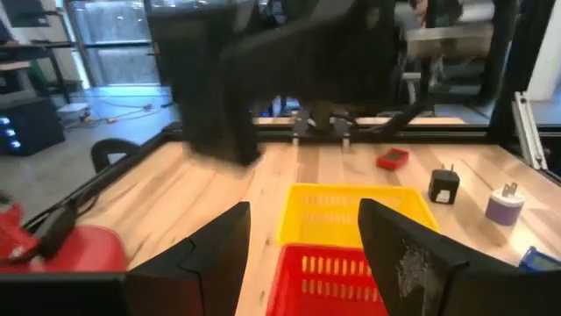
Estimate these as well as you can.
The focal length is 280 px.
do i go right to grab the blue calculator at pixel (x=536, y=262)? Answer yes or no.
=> yes
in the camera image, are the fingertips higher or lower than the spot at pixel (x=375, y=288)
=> higher
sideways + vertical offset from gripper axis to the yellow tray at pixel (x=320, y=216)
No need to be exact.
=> right by 36 mm, then down by 131 mm
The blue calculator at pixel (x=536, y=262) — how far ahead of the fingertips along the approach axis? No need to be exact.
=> around 132 mm
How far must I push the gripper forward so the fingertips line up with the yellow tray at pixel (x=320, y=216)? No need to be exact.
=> around 213 mm
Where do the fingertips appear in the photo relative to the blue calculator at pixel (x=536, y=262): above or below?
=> above
